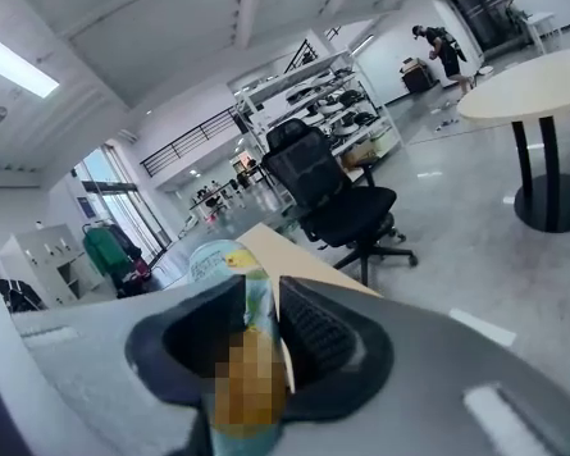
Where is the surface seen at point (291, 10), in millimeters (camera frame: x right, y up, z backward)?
(197, 3130, -1738)

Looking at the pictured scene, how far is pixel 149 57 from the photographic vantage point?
50.09 inches

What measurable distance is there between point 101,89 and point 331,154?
2262 mm

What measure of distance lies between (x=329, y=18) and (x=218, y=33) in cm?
221.9

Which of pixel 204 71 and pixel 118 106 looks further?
pixel 204 71

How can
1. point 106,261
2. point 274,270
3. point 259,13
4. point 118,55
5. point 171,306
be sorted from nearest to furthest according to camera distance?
point 171,306 < point 274,270 < point 118,55 < point 259,13 < point 106,261

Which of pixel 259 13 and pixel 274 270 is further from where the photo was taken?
pixel 259 13

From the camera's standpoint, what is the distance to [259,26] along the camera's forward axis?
69.68 inches

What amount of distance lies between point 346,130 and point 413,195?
4.463 ft

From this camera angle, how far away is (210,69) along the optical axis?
195.1 centimetres

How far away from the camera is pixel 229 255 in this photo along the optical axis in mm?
123

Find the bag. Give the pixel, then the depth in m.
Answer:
(220, 263), 0.120 m

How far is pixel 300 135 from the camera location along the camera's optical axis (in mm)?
1227

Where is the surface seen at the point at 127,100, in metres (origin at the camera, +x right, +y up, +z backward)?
(-2.066, 1.580, -1.664)

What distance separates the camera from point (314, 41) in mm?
2297

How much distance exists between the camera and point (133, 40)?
94.2cm

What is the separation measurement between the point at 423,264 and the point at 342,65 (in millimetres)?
3081

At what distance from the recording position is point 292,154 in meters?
1.249
